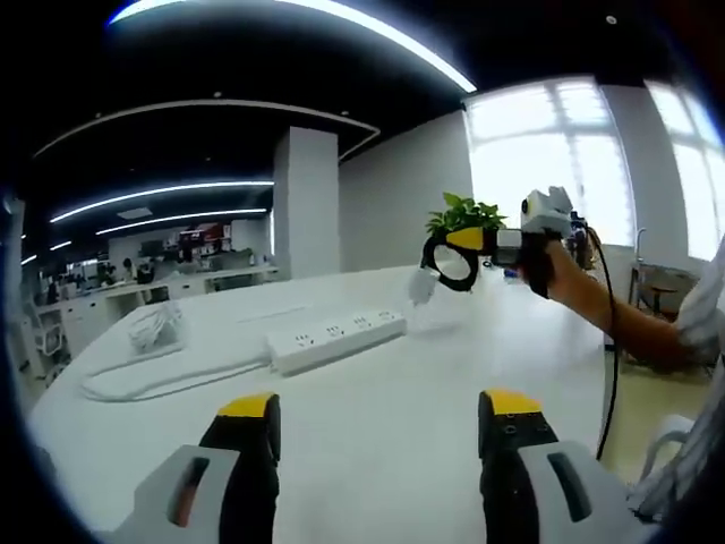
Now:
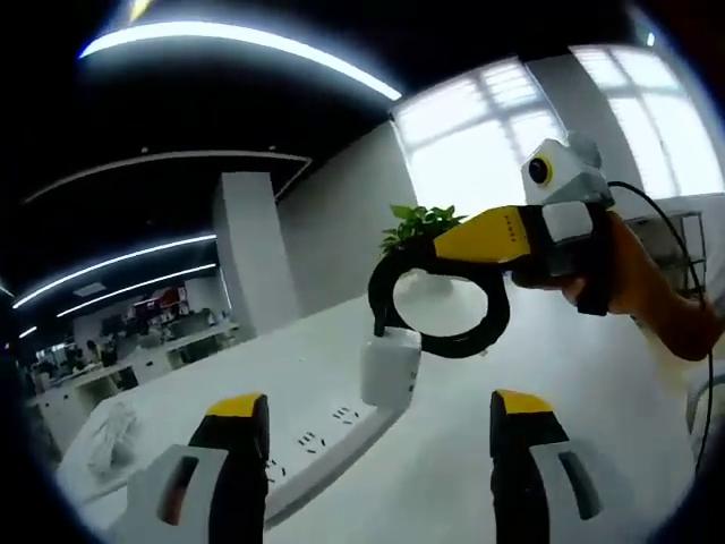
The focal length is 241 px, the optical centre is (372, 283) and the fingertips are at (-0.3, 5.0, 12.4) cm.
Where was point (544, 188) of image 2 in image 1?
[526, 217]
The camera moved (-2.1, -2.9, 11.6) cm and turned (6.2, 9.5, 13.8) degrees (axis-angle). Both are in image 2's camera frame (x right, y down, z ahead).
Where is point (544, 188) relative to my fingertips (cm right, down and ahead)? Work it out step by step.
Same point in image 1: (526, 217)
Lens distortion: too large to triangulate
Depth: about 15.1 cm
Right of the camera: about 14.3 cm
Down from the camera: about -7.9 cm
Offset = (right, down, depth) - fingertips = (14.3, -7.9, 15.1) - (-0.3, 5.0, 12.4) = (14.6, -12.9, 2.7) cm
Between the fingers? no
